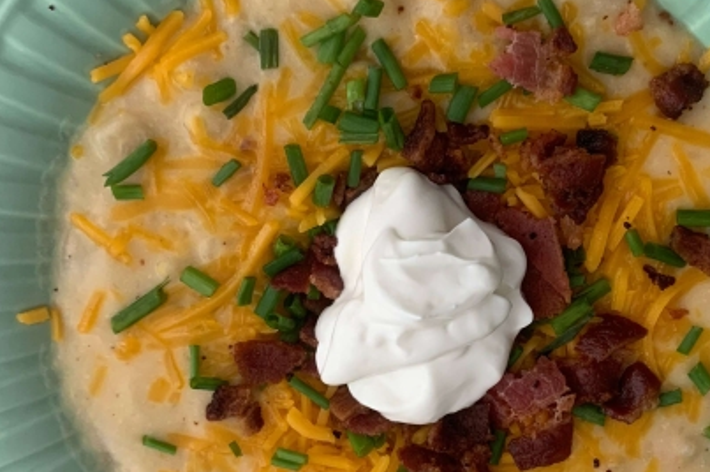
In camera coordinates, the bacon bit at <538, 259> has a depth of 260 mm.
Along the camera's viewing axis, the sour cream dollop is 245 mm out.
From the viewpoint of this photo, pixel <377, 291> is 244 mm away.
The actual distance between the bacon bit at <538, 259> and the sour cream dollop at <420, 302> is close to 29 mm.
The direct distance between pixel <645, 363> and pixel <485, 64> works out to 70 mm.
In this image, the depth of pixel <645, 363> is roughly 268 mm.
